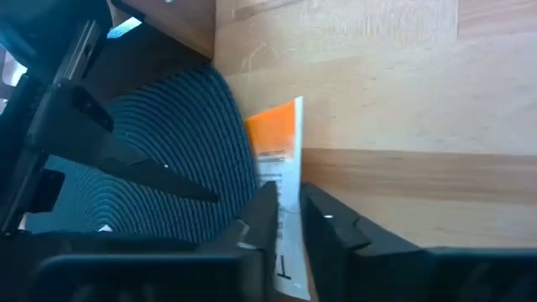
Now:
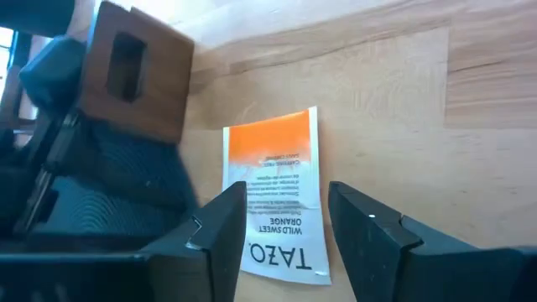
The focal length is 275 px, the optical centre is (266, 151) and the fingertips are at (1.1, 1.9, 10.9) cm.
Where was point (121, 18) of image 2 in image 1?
out of view
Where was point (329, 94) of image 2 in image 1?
[340, 25]
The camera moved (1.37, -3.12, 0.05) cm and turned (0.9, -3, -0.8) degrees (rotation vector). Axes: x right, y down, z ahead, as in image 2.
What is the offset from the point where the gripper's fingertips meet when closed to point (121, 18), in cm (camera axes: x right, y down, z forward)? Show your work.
In image 1: out of view, so can't triangulate
Estimated depth ≈ 16.7 cm
Right of the camera ≈ -9.0 cm
Down from the camera ≈ -8.1 cm
Offset = (right, down, depth) − fingertips = (-9.0, -8.1, 16.7) − (1.1, 1.9, 10.9) = (-10.1, -10.0, 5.8) cm
Between the fingers? no
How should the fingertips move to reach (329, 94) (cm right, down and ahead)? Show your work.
In image 1: (340, 25)
Lens distortion: small
With the camera's turn undone = (340, 25) rotated by (-0.9, 3, 0.8) degrees = (357, 29)
Disparity in y = 29 − 94 = -65 px
Pixels from centre = 29 − 151 = -122 px
Depth = (focal length × move down − pixels from centre × move ahead) / disparity = (275 × (-3.12) − (-122) × 0.05) / (-65) = (-858 − (-6.1)) / (-65) = -851.9 / (-65) = 13.1 cm
Right of the camera = (x − centre x) × depth / focal length = (329 − 266) × 13.1 / 275 = 3.0 cm
Down from the camera = (y − centre y) × depth / focal length = (94 − 151) × 13.1 / 275 = -2.7 cm
Offset = (right, down, depth) − fingertips = (3.0, -2.7, 13.1) − (1.1, 1.9, 10.9) = (1.9, -4.6, 2.2) cm
Between the fingers? no
